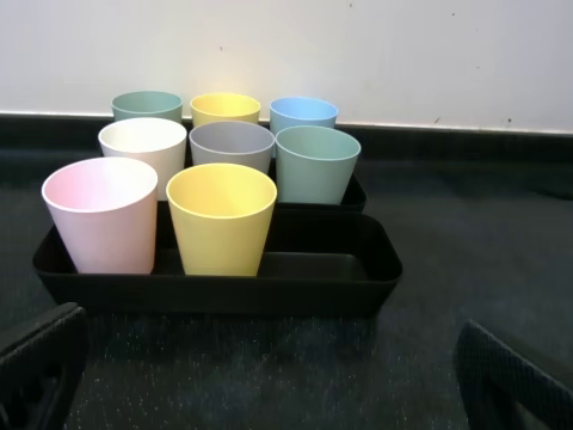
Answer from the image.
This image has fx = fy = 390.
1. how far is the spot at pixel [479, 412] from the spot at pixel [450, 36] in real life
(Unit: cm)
47.8 cm
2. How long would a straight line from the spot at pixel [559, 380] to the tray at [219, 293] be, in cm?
22.2 cm
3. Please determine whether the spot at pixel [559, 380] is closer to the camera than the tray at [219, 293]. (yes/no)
yes
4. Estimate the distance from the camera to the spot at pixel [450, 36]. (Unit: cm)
46.6 cm
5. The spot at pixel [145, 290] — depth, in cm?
26.0 cm
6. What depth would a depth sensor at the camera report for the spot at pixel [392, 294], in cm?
32.5 cm
